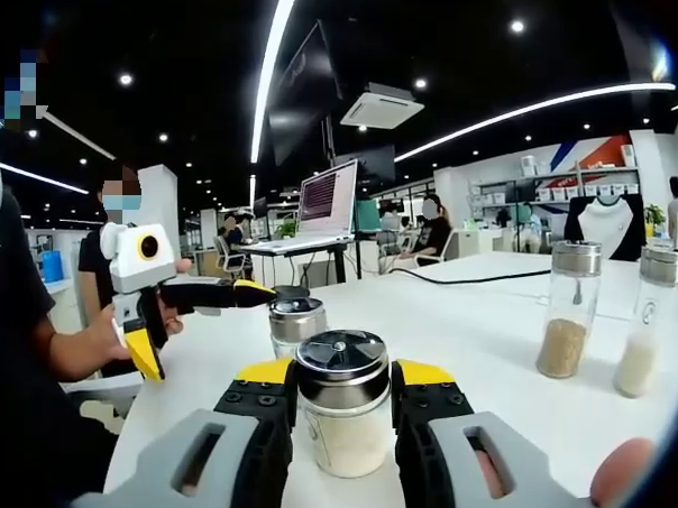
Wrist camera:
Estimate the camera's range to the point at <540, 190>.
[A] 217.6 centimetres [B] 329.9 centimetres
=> [B]
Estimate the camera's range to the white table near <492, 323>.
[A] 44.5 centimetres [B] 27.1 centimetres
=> [B]
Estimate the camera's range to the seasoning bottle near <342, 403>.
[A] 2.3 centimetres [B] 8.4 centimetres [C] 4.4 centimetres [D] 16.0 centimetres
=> [B]
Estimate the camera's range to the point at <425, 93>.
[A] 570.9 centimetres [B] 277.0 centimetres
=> [B]
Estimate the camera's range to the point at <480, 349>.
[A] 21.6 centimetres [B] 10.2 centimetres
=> [A]
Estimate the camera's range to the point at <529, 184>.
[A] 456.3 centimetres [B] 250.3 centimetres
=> [B]
